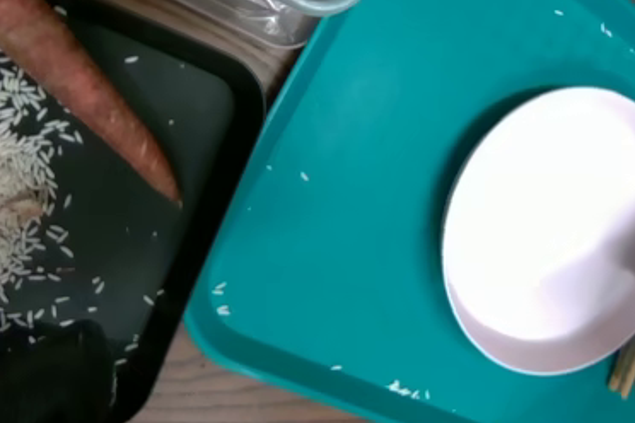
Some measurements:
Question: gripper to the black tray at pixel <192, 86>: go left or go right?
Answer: left

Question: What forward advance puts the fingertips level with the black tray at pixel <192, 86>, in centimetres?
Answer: 19.7 cm

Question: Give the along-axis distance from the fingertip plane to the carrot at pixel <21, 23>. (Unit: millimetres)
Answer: 162 mm

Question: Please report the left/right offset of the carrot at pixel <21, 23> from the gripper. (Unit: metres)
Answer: left: 0.151 m

